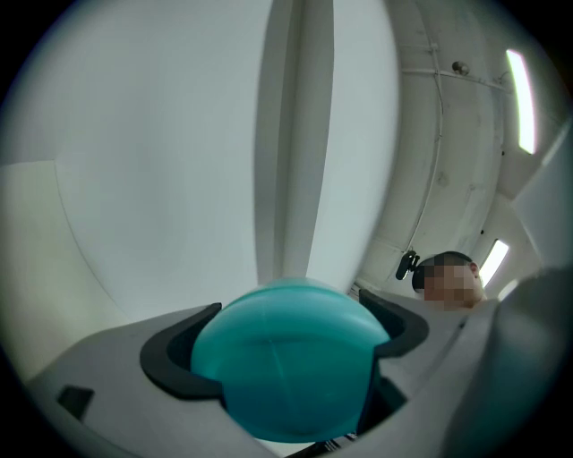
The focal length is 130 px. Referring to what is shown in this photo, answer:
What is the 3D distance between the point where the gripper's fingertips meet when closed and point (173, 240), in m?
0.400

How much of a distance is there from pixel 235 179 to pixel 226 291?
1.493ft

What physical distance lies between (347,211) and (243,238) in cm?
52.8

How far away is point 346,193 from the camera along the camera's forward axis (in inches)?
22.81

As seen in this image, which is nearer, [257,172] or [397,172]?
[257,172]

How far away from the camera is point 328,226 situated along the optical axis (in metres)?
0.568

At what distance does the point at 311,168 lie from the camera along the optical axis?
1.438 feet

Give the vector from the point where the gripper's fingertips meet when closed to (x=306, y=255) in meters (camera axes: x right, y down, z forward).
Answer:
(0.069, 0.065, 0.452)

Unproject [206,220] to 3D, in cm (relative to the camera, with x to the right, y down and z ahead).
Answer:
(-24.9, -2.1, 37.2)

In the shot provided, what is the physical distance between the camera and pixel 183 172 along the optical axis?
283mm

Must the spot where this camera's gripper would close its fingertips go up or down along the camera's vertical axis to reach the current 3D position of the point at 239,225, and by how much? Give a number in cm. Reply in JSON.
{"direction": "up", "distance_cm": 5.9}

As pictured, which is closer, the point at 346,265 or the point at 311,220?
the point at 311,220

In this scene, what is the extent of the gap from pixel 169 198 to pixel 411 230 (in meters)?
2.203

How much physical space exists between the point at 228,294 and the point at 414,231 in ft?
6.629

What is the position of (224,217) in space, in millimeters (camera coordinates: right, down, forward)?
(-207, -31, 411)

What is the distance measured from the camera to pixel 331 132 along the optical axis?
0.359 meters

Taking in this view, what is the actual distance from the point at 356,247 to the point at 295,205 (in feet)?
2.961

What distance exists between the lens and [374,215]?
1239 millimetres

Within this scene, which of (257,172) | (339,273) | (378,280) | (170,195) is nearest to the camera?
(170,195)

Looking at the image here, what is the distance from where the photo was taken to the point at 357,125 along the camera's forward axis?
0.450 meters

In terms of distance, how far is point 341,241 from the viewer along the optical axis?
0.782 m

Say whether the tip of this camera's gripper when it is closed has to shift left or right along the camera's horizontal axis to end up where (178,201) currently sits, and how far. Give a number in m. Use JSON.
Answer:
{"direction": "left", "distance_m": 0.302}

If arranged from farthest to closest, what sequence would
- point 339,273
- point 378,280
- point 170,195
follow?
1. point 378,280
2. point 339,273
3. point 170,195

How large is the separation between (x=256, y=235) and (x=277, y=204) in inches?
6.00

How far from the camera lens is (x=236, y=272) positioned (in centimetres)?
52.4

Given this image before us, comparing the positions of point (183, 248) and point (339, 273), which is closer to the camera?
point (183, 248)

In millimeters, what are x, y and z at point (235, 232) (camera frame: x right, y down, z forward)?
(-186, 16, 459)
